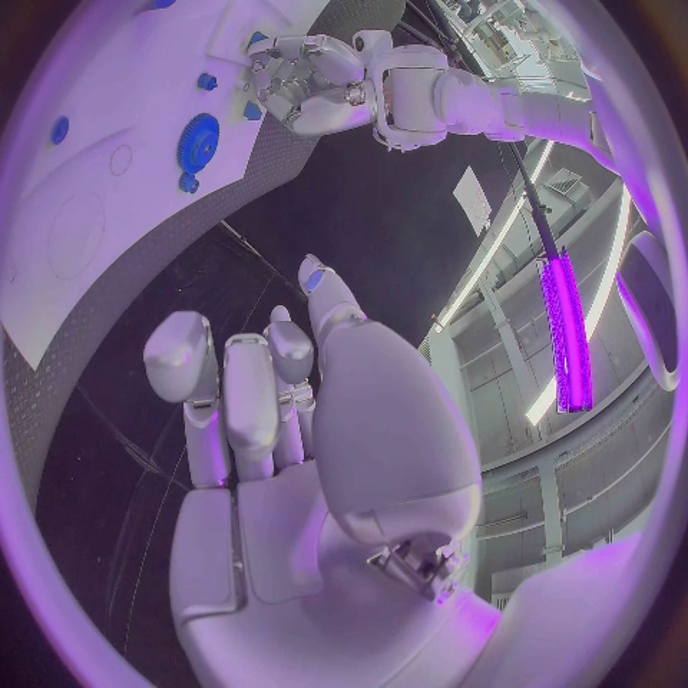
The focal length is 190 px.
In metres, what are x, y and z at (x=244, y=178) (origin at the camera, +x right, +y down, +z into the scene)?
(-0.188, -0.266, 0.308)

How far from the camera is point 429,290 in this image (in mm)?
1103

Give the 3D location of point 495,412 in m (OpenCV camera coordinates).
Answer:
(2.184, 0.766, 2.086)

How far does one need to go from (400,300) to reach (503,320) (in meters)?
1.912

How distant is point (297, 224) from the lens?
0.903 metres

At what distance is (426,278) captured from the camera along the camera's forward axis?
1077 mm

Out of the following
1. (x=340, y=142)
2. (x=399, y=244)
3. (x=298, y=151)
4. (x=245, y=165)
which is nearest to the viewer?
(x=245, y=165)

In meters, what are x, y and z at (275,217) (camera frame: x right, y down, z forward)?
(-0.314, -0.514, 0.872)

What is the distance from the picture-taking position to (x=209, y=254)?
742 mm

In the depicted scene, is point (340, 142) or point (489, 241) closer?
point (340, 142)

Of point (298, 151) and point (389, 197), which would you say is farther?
point (389, 197)

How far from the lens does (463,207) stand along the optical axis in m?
0.927

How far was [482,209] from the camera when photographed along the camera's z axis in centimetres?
93.4

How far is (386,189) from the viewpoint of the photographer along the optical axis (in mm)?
878

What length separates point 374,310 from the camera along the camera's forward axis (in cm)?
111.4

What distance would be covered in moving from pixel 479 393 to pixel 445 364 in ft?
2.522

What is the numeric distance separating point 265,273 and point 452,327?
9.725ft

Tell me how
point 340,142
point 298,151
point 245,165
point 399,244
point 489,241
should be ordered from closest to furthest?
point 245,165
point 298,151
point 340,142
point 399,244
point 489,241

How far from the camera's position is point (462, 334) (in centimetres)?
275.1

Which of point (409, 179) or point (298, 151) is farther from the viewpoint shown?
point (409, 179)

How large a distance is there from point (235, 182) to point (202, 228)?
94mm

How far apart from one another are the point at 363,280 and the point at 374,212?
30.3 centimetres

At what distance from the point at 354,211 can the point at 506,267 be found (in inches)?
142.53
